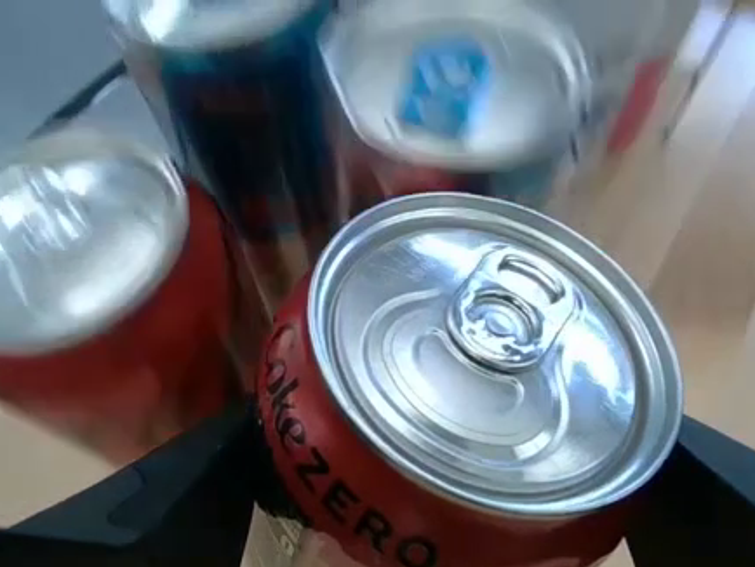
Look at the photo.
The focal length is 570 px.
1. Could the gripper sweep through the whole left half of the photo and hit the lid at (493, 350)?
no
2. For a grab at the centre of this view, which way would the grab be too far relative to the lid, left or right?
left
